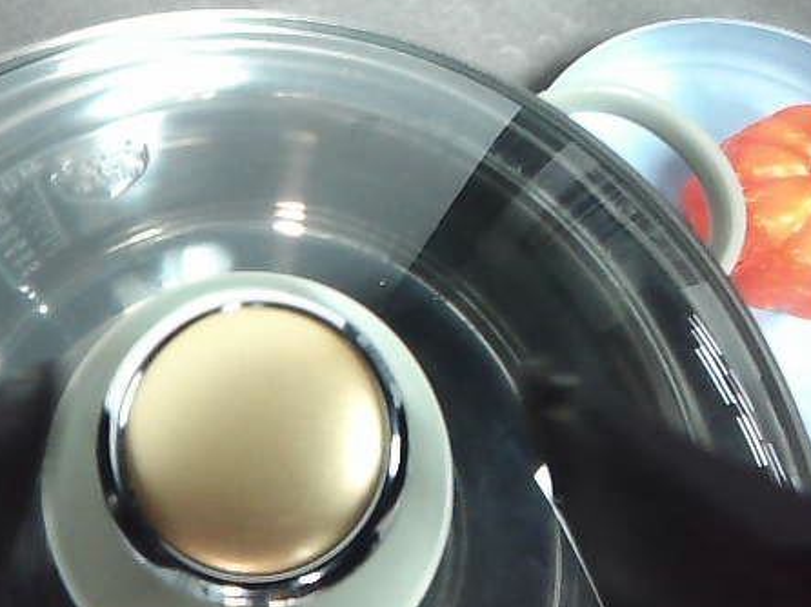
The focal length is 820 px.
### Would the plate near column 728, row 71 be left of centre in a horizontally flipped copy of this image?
yes

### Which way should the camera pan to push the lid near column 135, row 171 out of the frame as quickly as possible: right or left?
right

